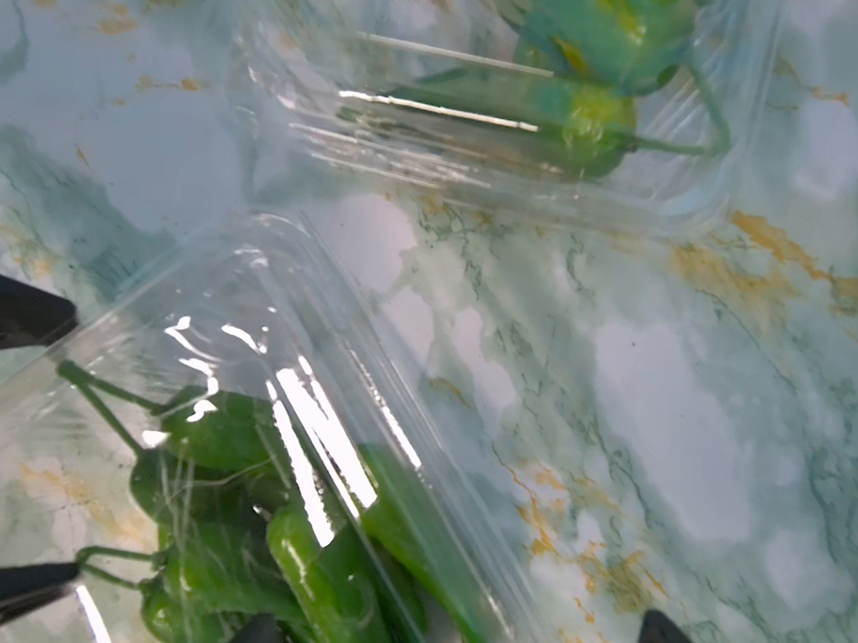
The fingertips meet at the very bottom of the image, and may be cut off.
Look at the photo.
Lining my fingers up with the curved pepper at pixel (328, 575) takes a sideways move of 3.2 cm to the left.
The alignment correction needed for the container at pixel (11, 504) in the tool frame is 16.8 cm to the left and 3.0 cm down.
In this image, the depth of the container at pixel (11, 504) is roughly 17.4 cm.
